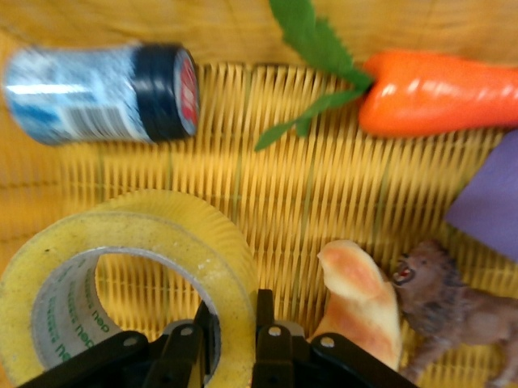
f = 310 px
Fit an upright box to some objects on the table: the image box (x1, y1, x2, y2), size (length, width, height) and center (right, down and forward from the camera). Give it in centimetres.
1. blue bottle: [3, 44, 199, 145], [7.9, 4.4, 5.2], [-7.3, -5.0, 16.4] cm

